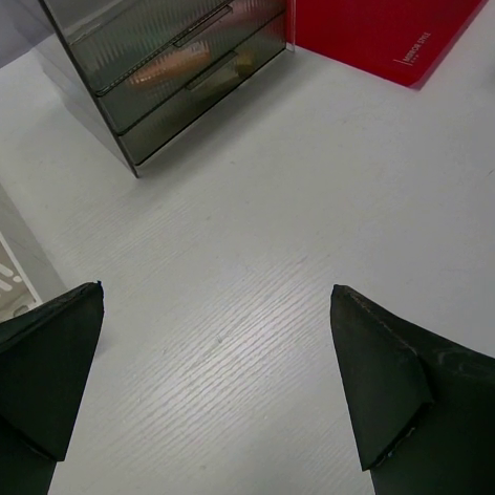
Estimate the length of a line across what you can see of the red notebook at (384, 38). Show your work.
Real size ≈ 18.3 cm
Edges: (295, 38), (456, 38)
Apparent size = 456 - 295 = 161 px
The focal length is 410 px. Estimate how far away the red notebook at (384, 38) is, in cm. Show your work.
Distance from the camera = focal length × real size / apparent size = 410 × 18.3 / 161 = 46.6 cm
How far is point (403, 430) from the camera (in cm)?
8.6
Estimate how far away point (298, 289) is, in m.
0.364
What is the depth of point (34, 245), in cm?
39.8
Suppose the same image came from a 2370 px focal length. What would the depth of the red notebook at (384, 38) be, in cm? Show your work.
Distance from the camera = focal length × real size / apparent size = 2370 × 18.3 / 161 = 269.4 cm
